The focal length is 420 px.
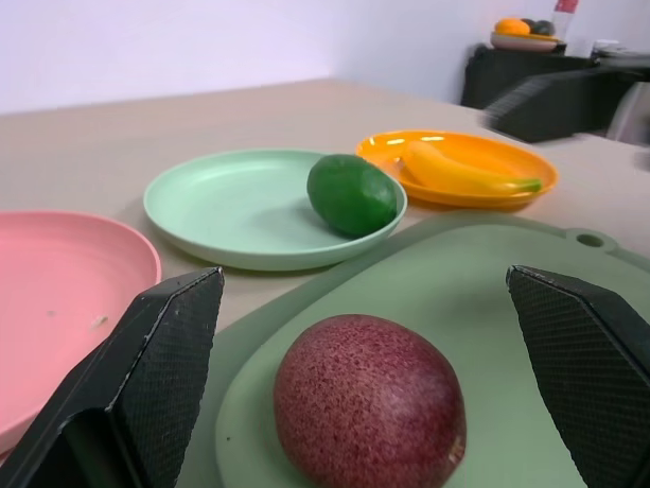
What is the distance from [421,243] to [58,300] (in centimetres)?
22.8

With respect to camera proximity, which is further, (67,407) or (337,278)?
(337,278)

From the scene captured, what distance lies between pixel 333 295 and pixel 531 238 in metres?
0.17

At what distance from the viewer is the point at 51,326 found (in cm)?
21.1

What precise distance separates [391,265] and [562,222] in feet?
0.58

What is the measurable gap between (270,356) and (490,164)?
0.35m

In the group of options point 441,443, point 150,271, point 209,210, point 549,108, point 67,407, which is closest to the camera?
point 67,407

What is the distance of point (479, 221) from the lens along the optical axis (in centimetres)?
33.4

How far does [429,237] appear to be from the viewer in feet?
1.01

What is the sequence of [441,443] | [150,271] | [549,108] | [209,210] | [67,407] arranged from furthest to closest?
[209,210] > [150,271] > [549,108] > [441,443] > [67,407]

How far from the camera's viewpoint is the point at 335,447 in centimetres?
11.6

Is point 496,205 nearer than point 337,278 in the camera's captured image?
No

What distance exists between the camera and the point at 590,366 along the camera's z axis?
70 millimetres

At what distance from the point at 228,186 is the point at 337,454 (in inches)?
11.51

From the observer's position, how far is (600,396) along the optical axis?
68 millimetres

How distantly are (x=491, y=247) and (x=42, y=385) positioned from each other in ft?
0.90

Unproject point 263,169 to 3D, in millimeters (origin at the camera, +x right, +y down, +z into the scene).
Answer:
(-59, -72, 408)

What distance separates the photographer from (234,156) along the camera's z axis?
1.313ft

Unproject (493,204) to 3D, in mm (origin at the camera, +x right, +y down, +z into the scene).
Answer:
(140, -33, 345)

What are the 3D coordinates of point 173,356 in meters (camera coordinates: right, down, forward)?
(-0.027, 0.020, 0.073)

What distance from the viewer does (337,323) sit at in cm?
14.3

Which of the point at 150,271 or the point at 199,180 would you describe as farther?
the point at 199,180

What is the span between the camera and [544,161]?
1.346 ft
